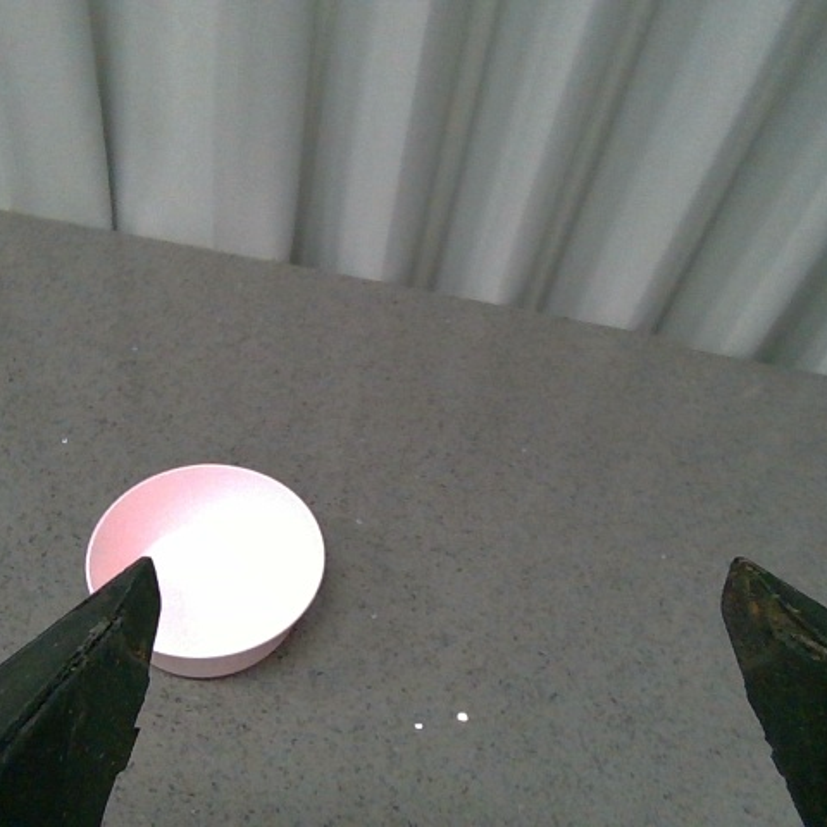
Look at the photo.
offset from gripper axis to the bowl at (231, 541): Left 9.4 centimeters; down 20.2 centimeters.
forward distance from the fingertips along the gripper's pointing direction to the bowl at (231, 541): 24.8 centimeters.
